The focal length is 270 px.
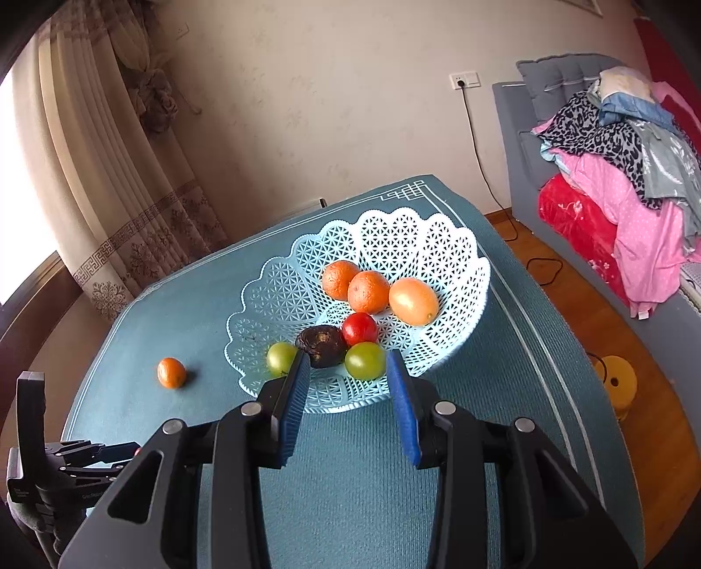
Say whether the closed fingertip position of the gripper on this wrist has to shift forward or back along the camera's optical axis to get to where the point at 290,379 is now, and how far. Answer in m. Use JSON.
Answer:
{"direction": "back", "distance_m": 0.033}

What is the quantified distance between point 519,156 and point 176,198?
1722 mm

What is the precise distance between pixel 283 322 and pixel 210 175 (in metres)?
1.379

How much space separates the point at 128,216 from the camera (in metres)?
0.629

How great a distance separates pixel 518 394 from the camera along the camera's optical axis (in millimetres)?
144

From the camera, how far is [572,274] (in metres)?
0.989

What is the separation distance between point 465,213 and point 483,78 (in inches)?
54.33

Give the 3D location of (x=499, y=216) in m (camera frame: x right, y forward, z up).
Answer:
(0.963, 1.477, 0.467)

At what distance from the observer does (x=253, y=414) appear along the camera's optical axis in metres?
0.073

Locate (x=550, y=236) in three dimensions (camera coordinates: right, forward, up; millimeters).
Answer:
(1085, 1124, 285)

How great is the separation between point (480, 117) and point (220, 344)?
5.222 feet

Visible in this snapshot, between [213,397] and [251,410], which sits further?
[213,397]

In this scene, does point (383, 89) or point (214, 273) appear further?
point (383, 89)

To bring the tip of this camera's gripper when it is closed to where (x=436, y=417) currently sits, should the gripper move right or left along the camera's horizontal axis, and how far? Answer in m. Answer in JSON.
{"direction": "right", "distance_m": 0.026}

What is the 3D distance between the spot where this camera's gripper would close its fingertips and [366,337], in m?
0.073

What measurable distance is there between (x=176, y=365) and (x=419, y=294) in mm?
272

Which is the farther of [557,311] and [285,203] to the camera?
[285,203]

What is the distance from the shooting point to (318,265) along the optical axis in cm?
29.2

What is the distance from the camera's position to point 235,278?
0.418m

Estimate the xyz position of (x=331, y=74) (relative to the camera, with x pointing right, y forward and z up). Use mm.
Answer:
(-82, 1007, 1049)

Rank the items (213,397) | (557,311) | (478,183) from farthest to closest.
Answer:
(478,183) → (213,397) → (557,311)

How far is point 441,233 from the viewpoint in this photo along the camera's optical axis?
0.228 metres

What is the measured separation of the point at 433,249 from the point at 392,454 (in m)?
0.176

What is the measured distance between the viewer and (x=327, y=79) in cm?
102.0

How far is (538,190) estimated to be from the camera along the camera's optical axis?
1104 millimetres

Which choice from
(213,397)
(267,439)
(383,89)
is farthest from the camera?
(383,89)

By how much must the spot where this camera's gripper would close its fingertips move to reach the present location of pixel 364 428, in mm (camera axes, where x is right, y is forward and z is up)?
(11, 39, -59)
